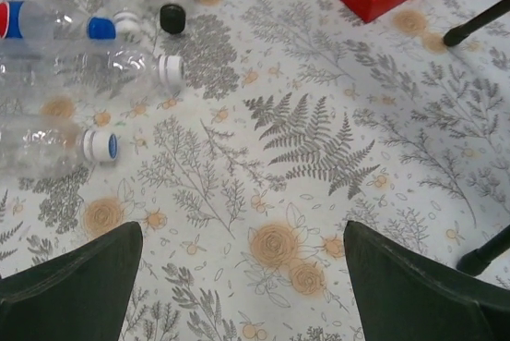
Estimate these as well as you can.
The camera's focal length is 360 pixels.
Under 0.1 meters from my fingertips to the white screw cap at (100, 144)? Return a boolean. False
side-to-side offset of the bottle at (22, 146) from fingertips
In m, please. Left 0.209 meters
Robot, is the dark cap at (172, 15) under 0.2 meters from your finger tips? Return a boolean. False
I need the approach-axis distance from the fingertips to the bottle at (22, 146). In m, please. 0.161 meters
